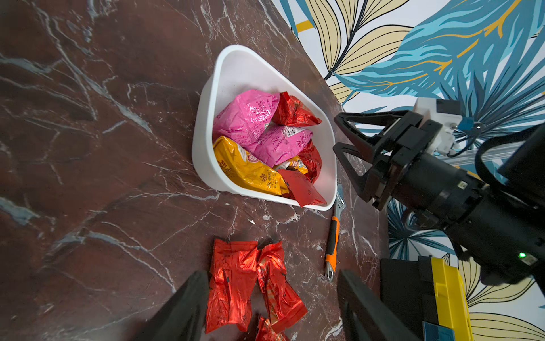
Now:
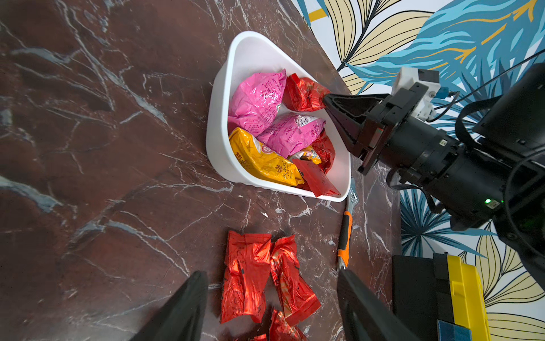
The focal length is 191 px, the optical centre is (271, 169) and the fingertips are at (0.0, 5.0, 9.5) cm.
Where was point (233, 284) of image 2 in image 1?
[218, 293]
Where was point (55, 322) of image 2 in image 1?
[29, 338]
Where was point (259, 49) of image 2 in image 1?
[247, 62]
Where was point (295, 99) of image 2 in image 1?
[283, 114]
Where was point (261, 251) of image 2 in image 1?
[247, 258]
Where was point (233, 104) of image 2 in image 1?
[227, 118]
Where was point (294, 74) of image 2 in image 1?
[285, 91]
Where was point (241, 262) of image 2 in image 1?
[226, 271]
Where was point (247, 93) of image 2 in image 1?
[242, 109]
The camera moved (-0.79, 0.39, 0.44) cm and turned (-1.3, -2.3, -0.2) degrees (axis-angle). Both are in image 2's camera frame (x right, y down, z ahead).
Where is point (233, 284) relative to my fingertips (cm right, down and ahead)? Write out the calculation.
Match in image 1: (218, 293)
Lens distortion: small
Corrected for the turn = (218, 293) rotated by (1.3, 2.3, 0.2) degrees = (226, 286)
Disparity in x = 226 − 233 = -7 px, too small to triangulate
Depth ≈ 19.9 cm
Right of the camera ≈ -4.0 cm
Down from the camera ≈ 11.2 cm
Offset = (right, down, depth) − fingertips = (-4.0, 11.2, 19.9) − (0.0, 5.0, 9.5) = (-4.0, 6.2, 10.4) cm
Would closing now pinch that exact spot? no
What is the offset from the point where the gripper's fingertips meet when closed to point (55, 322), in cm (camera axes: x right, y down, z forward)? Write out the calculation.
Match in image 1: (29, 338)
Lens distortion: small
Corrected for the turn = (29, 338) rotated by (1.3, 2.3, 0.2) degrees = (52, 322)
Disparity in x = 52 − 55 = -3 px, too small to triangulate
Depth ≈ 13.1 cm
Right of the camera ≈ -14.9 cm
Down from the camera ≈ 9.8 cm
Offset = (right, down, depth) − fingertips = (-14.9, 9.8, 13.1) − (0.0, 5.0, 9.5) = (-14.9, 4.8, 3.6) cm
Would closing now pinch that exact spot? no
